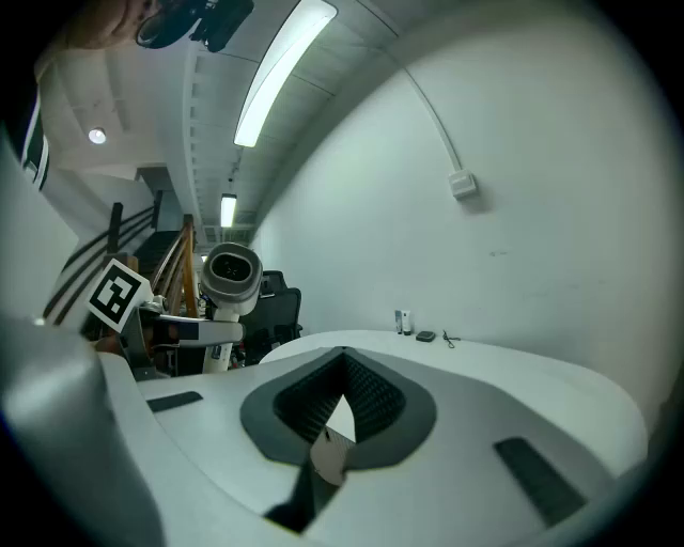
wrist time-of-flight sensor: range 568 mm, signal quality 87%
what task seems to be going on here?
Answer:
can't tell, no clear task is visible
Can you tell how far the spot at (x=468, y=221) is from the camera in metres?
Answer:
0.481 meters.
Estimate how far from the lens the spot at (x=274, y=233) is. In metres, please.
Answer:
2.213 meters.
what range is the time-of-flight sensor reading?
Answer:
568 mm
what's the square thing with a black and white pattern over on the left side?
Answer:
it's a printed fiducial marker, like an aruco or apriltag style tag.
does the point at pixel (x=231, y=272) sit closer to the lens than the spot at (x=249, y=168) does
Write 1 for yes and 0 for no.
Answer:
1
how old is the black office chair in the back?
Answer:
can't tell from the photo
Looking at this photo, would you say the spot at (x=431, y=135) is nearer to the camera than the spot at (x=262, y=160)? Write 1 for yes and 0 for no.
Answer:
1
